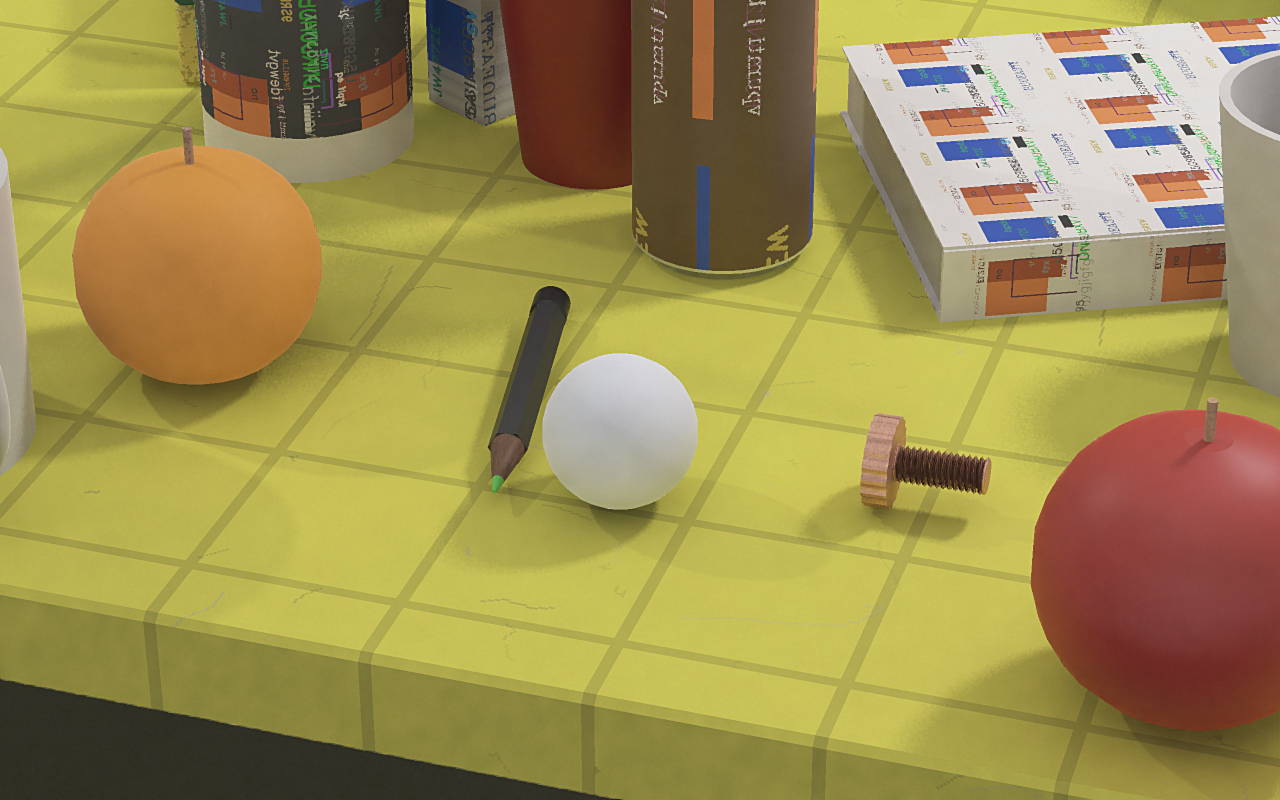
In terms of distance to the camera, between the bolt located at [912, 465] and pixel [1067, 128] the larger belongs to pixel [1067, 128].
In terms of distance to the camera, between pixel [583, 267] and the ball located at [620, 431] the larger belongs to pixel [583, 267].
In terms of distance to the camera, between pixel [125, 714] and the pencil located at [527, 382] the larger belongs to pixel [125, 714].
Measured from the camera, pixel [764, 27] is 91.0 cm away.
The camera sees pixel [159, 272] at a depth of 86.3 cm.
